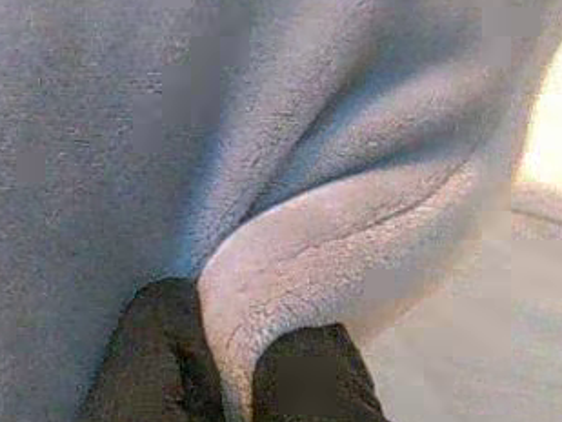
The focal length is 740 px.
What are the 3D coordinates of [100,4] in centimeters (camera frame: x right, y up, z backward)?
(-2.1, 2.4, -8.4)

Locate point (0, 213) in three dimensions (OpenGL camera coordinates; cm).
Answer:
(-3.1, 0.0, -7.7)

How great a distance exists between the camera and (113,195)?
87mm

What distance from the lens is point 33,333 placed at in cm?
7.9

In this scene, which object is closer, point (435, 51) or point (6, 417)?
point (6, 417)

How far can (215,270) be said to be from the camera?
3.52 inches

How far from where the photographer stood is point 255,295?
8.6 centimetres

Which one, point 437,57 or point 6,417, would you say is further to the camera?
point 437,57

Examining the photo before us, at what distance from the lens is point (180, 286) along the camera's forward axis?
0.09 meters

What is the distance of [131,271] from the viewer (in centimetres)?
8.9

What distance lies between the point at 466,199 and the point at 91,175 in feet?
0.17

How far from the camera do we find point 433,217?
0.338ft

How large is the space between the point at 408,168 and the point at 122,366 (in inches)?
1.89

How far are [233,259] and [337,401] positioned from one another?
0.02 m

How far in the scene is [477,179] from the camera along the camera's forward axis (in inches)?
4.31

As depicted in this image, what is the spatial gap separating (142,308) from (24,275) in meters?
0.01

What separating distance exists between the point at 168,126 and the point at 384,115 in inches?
1.13

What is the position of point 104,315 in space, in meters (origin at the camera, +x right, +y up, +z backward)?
(-0.021, -0.013, -0.086)

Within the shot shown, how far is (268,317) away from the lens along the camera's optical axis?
3.31 inches

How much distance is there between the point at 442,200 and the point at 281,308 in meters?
0.03
